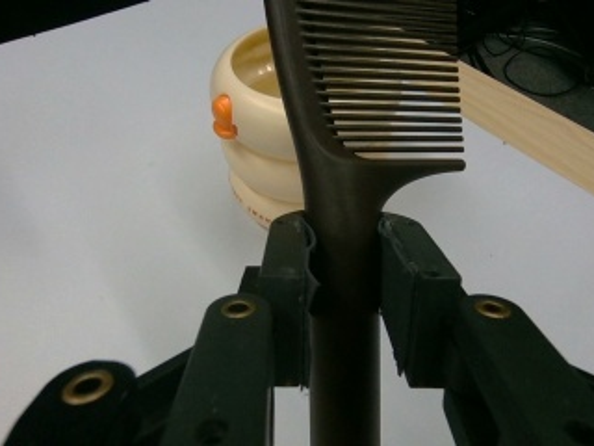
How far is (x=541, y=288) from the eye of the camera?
0.757ft

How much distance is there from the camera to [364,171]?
89mm

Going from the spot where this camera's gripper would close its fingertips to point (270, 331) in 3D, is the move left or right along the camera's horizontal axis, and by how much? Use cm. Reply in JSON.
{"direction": "left", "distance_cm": 1.7}

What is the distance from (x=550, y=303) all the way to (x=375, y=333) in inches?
7.22

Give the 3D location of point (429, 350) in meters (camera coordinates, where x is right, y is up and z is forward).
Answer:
(0.024, -0.023, 0.073)

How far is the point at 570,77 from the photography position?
1449 millimetres

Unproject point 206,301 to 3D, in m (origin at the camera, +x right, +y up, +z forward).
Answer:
(-0.052, -0.045, 0.234)

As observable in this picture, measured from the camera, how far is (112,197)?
287 mm

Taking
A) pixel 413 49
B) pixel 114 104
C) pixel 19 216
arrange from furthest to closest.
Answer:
pixel 114 104, pixel 19 216, pixel 413 49

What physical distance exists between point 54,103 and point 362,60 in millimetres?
353

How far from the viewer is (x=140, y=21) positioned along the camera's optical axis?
17.50 inches

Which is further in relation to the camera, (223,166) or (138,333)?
(223,166)

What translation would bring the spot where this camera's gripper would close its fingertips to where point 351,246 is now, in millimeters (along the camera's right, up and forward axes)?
(0, 1, -22)

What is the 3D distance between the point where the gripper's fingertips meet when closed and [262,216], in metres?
0.14

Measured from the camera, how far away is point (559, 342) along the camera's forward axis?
0.21 meters

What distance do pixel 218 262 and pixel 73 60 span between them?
0.954 ft

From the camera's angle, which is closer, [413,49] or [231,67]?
[413,49]

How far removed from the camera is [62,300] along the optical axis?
9.39 inches

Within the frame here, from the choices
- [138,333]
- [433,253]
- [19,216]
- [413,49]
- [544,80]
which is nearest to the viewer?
[433,253]

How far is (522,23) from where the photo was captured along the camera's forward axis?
5.421 feet

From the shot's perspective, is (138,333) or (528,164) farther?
(528,164)

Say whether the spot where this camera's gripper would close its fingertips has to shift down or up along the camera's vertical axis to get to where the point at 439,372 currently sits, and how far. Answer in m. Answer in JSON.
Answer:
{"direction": "down", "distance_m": 0.021}

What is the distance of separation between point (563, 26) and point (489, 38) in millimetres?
262

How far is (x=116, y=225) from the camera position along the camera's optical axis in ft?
0.89

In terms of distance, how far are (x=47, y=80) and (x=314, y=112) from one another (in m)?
0.38

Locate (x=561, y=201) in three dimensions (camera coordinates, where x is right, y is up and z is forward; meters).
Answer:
(0.181, 0.015, 0.269)

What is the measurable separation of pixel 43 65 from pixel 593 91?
1.67 m
